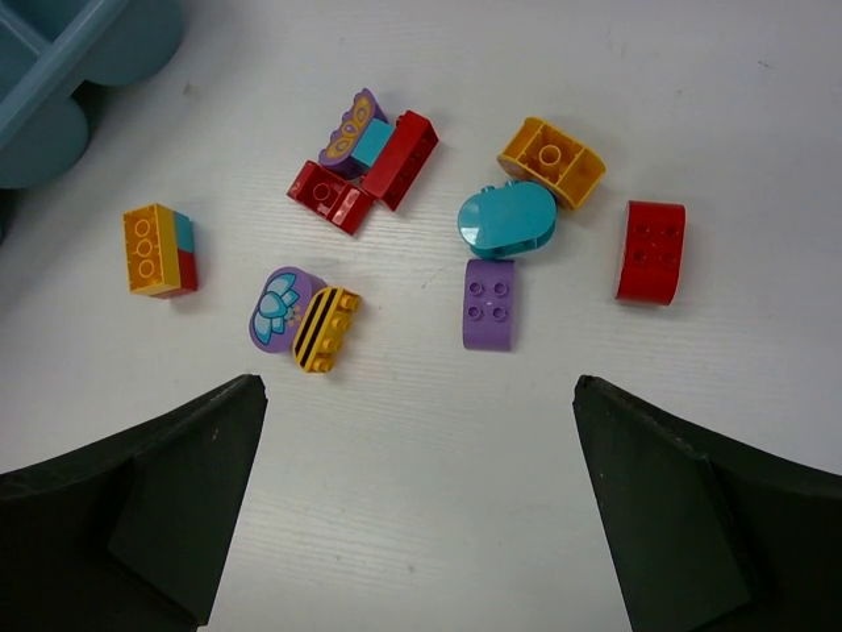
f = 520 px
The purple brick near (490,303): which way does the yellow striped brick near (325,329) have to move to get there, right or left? right
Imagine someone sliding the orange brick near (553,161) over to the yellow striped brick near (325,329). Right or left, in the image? left
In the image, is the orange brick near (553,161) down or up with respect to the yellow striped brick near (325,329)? up
